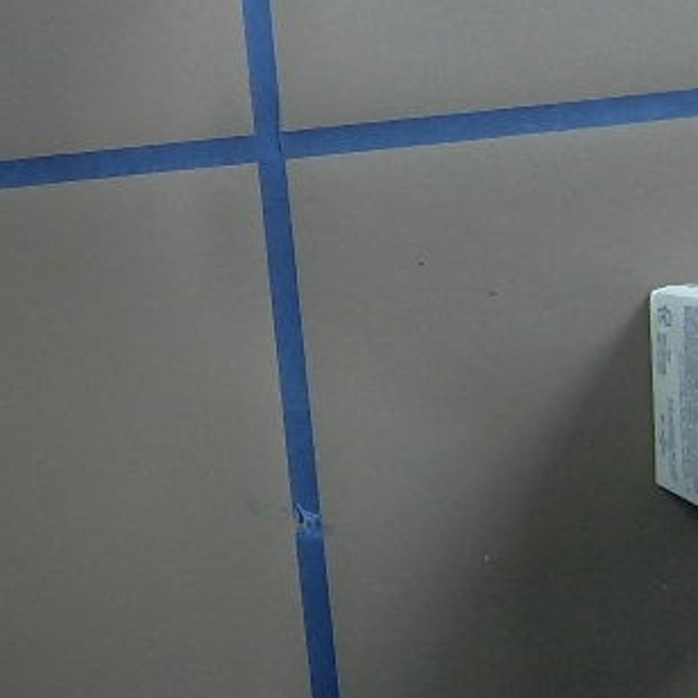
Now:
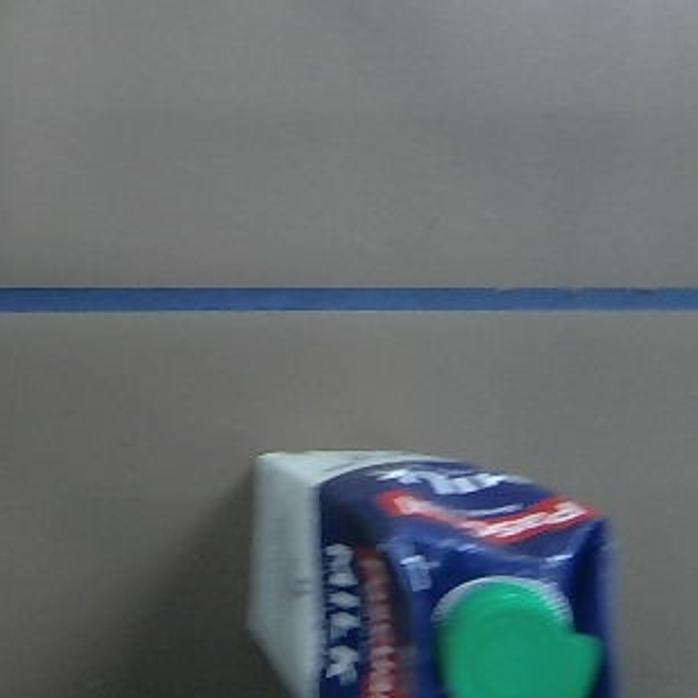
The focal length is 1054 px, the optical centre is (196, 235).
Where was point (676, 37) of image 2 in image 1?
out of view
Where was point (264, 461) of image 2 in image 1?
[663, 297]
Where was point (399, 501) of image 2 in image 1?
out of view
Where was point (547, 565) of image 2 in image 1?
out of view
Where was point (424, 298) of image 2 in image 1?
out of view
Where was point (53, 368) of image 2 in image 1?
[397, 213]
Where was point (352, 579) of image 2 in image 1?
out of view
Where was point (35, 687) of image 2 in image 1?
[418, 571]
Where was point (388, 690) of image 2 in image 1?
out of view
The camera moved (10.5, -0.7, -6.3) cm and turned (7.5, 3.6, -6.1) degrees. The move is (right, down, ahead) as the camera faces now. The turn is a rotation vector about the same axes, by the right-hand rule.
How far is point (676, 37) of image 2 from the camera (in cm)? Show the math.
In image 1: out of view, so can't triangulate
Depth by eye ≈ 47.4 cm
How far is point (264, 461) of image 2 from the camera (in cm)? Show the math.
In image 1: (663, 297)
Lens distortion: small
Without the rotation = (663, 297) rotated by (-7.5, -3.6, 6.1) degrees = (578, 480)
Shift in x = 578 - 264 = 314 px
Pixels from centre = 578 - 196 = 382 px
Depth = (focal length · move right - pixels from centre · move ahead) / shift = (1054 · 10.5 - 382 · (-6.3)) / 314 = (11067 - (-2406.6)) / 314 = 13473.6 / 314 = 42.9 cm
